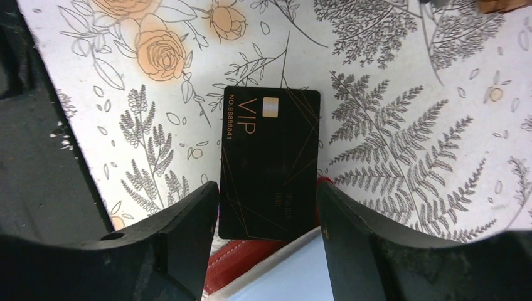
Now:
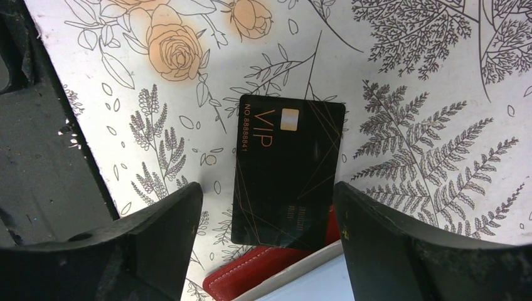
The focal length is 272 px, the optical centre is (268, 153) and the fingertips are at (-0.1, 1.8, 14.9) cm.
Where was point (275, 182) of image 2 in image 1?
[260, 169]
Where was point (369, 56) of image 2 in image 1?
[333, 50]
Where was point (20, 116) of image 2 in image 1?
[14, 121]
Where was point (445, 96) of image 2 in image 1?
[403, 82]
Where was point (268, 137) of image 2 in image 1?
[251, 124]
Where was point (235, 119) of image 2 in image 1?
[218, 112]
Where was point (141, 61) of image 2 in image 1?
[130, 64]
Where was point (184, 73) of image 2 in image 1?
[169, 73]
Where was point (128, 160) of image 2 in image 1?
[118, 159]
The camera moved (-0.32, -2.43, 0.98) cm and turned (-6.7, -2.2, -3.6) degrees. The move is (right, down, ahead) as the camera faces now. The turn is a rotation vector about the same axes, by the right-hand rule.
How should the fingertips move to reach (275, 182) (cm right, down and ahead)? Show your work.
Same point in image 1: (260, 169)
Lens distortion: small
Corrected for the turn = (260, 169) rotated by (6.7, 2.2, 3.6) degrees = (270, 137)
Shift in y = 137 - 182 = -45 px
Pixels from centre = 137 - 153 = -16 px
Depth = (focal length * move down - pixels from centre * move ahead) / shift = (272 * (-2.43) - (-16) * 0.98) / (-45) = (-660.96 - (-15.68)) / (-45) = -645.28 / (-45) = 14.3 cm
Right of the camera = (x - centre x) * depth / focal length = (275 - 268) * 14.3 / 272 = 0.4 cm
Down from the camera = (y - centre y) * depth / focal length = (182 - 153) * 14.3 / 272 = 1.5 cm
From the fingertips = (right, down, depth) - fingertips = (0.4, 1.5, 14.3) - (-0.1, 1.8, 14.9) = (0.5, -0.3, -0.6) cm
Between the fingers? yes
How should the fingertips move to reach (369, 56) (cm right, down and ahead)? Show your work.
Same point in image 1: (333, 50)
Lens distortion: small
Corrected for the turn = (333, 50) rotated by (6.7, 2.2, 3.6) degrees = (356, 15)
Shift in y = 15 - 56 = -41 px
Pixels from centre = 15 - 153 = -138 px
Depth = (focal length * move down - pixels from centre * move ahead) / shift = (272 * (-2.43) - (-138) * 0.98) / (-41) = (-660.96 - (-135.24)) / (-41) = -525.72 / (-41) = 12.8 cm
Right of the camera = (x - centre x) * depth / focal length = (369 - 268) * 12.8 / 272 = 4.8 cm
Down from the camera = (y - centre y) * depth / focal length = (56 - 153) * 12.8 / 272 = -4.6 cm
From the fingertips = (right, down, depth) - fingertips = (4.8, -4.6, 12.8) - (-0.1, 1.8, 14.9) = (4.9, -6.4, -2.1) cm
Between the fingers? no
